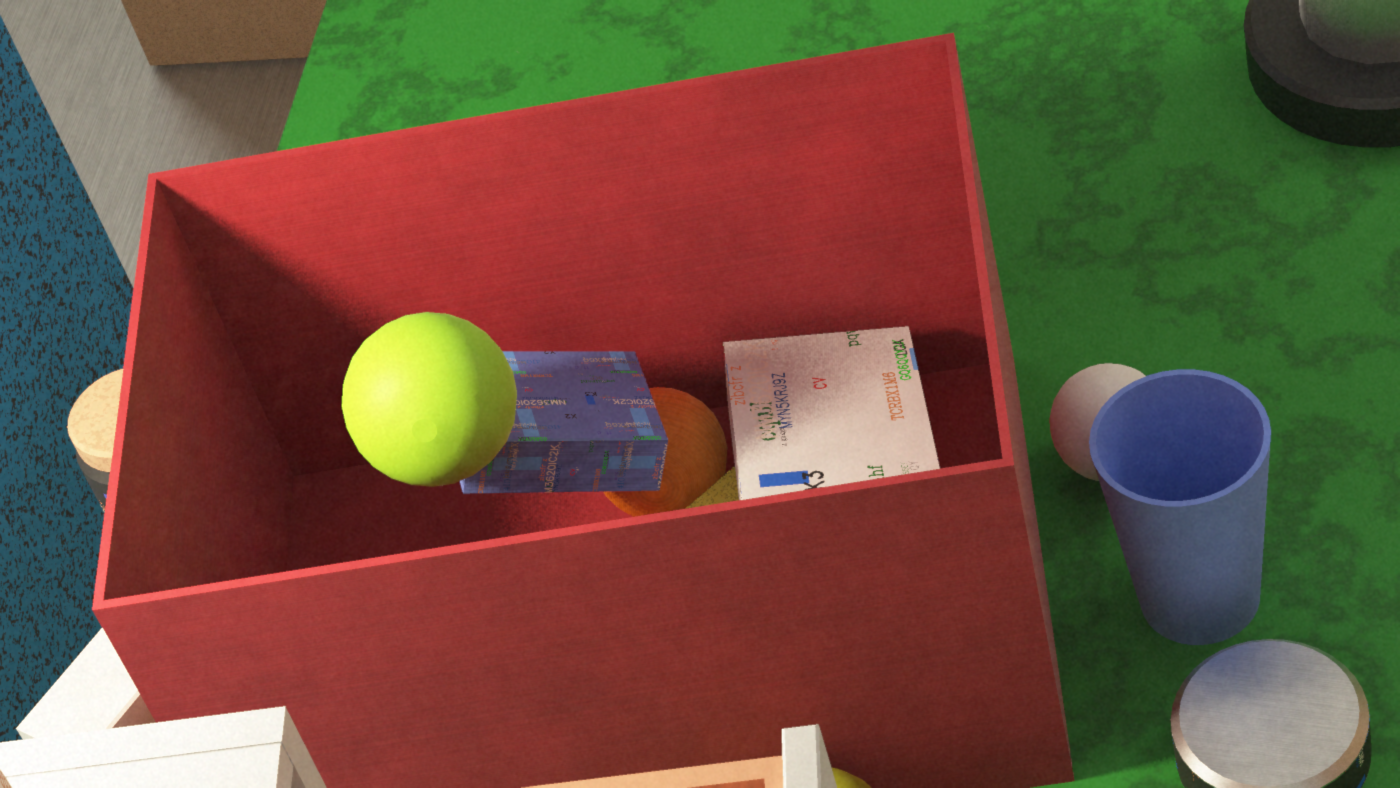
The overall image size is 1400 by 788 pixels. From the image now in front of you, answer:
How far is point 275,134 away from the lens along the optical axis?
317.0cm

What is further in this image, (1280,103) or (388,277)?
(1280,103)

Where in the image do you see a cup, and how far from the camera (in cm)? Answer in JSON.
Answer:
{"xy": [1183, 459], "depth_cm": 138.2}

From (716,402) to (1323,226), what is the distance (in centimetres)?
32.2

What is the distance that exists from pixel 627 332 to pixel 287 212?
0.596 ft

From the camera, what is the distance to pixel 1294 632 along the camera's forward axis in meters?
1.384

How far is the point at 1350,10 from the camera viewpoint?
154.7cm

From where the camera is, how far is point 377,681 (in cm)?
128.3

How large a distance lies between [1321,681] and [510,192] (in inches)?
17.13

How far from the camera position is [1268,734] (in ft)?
4.292

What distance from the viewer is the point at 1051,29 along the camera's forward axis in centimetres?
168.7

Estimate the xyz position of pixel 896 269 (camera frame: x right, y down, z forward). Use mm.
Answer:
(96, -61, 1475)

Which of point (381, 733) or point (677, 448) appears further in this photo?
point (677, 448)

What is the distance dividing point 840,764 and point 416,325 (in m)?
0.268

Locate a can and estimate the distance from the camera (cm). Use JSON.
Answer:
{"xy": [1271, 720], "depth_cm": 131.3}

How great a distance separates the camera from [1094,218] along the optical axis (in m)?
1.583

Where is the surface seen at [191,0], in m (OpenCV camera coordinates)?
(-0.536, -0.415, 3.199)

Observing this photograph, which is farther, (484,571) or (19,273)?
(19,273)

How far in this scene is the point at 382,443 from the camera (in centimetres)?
131.8
